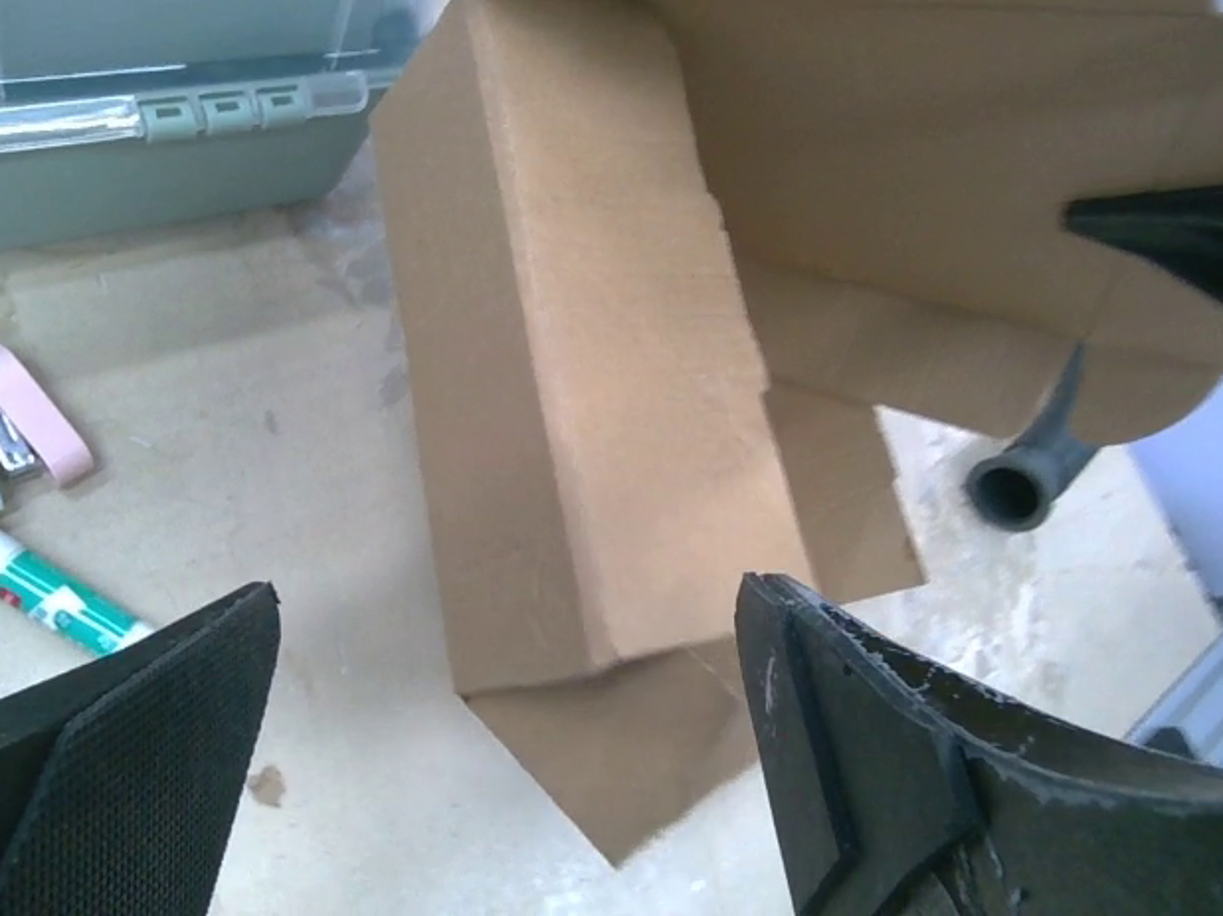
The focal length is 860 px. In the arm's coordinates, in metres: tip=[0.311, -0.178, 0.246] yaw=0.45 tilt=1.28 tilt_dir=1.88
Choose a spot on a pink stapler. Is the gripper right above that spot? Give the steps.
Pink stapler: at (0, 422)
Where the gripper would land: (295, 713)
Error right in the picture ≈ -0.123 m
Error up in the picture ≈ 0.095 m
Picture right, in the arm's axes = (cos(yaw), sin(yaw)) = (cos(0.45), sin(0.45)) = (0.900, 0.435)
Picture up, in the arm's axes = (-sin(yaw), cos(yaw)) = (-0.435, 0.900)
Move = error right × picture right + error up × picture up = -0.123 × (0.900, 0.435) + 0.095 × (-0.435, 0.900) = (-0.152, 0.032) m
New position = tip + move = (0.311, -0.178) + (-0.152, 0.032) = (0.159, -0.146) m
Length of the move = √((-0.152)² + 0.032²) = 0.155 m
Lined up (within 0.02 m)? 0.155 ≥ 0.02, so no
